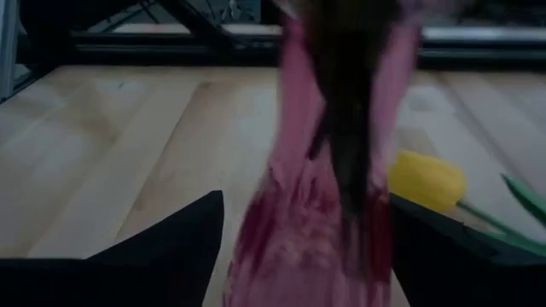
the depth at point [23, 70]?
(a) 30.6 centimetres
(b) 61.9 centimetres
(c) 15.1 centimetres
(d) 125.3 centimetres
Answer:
(a)
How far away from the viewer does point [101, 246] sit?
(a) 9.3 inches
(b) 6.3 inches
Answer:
(b)
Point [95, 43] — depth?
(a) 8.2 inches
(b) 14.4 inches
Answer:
(b)
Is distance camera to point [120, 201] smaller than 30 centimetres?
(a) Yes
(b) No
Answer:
(a)
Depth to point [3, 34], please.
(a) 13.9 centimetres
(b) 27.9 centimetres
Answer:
(b)
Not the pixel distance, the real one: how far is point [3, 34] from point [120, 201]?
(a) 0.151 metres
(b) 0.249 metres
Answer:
(b)
